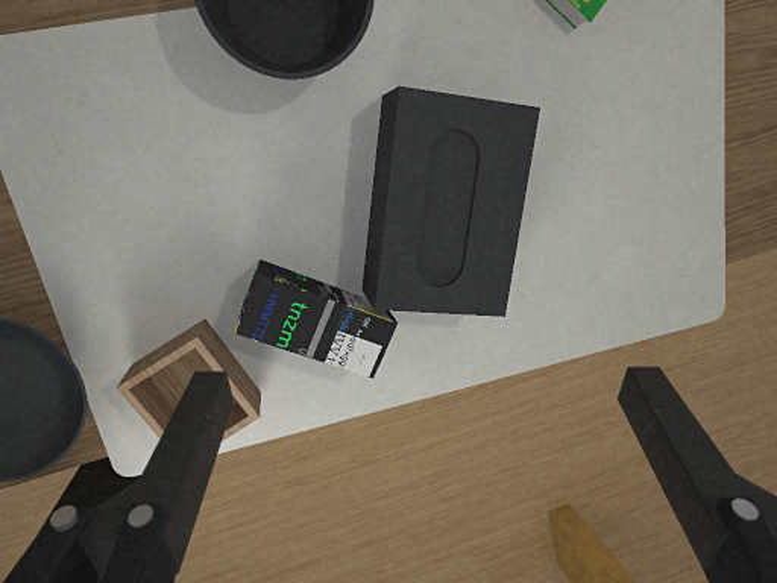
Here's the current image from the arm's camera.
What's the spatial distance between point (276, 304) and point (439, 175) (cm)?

17.2 centimeters

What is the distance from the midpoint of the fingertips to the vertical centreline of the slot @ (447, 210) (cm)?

10.3 centimeters

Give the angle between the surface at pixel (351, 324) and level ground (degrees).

0°

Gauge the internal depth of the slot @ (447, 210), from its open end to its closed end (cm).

0.5 centimeters

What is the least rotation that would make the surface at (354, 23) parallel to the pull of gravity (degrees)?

13°

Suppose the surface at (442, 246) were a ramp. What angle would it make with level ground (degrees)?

0°

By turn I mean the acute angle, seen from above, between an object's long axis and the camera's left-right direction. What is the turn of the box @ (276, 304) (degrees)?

23°

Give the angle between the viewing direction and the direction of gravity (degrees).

18°

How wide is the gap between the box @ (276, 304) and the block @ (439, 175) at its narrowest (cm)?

0.6 centimeters

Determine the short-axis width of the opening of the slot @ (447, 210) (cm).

4.3 centimeters

